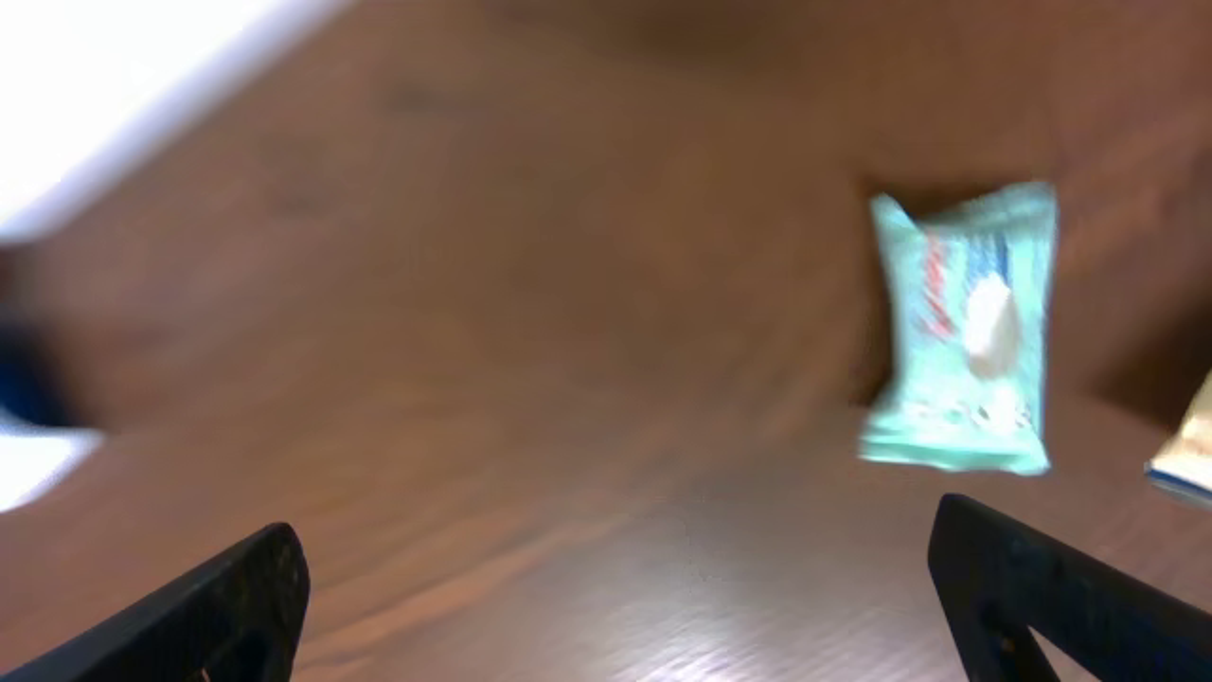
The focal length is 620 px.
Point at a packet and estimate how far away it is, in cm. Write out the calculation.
Position in the image: (957, 415)
Edge pixels: (953, 470), (962, 205)
Size in pixels = sqrt((962 - 953)^2 + (470 - 205)^2) = 265 px
True size: about 12.6 cm
Depth = focal length * true size / size in pixels = 620 * 12.6 / 265 = 29.5 cm
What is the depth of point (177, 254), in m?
0.378
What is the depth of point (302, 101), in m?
0.359
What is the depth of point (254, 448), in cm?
36.8
